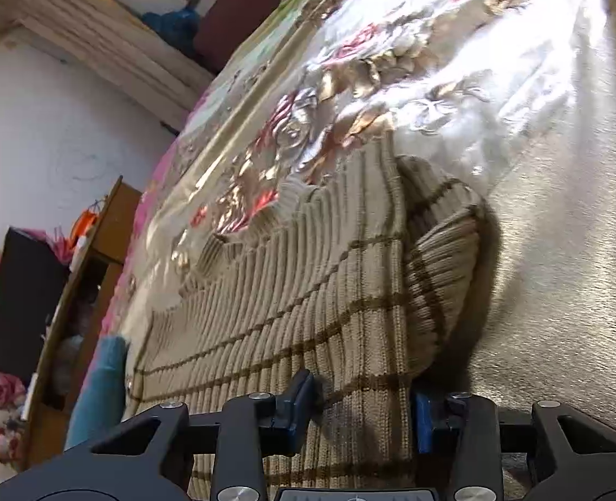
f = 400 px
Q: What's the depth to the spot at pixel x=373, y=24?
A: 35.2 cm, roughly.
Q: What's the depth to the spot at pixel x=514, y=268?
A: 12.6 cm, roughly.
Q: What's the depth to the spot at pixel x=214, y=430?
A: 8.4 cm, roughly.
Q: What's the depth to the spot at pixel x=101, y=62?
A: 205.5 cm, roughly.
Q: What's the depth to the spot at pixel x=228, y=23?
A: 194.3 cm, roughly.
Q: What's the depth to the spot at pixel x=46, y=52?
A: 201.1 cm, roughly.
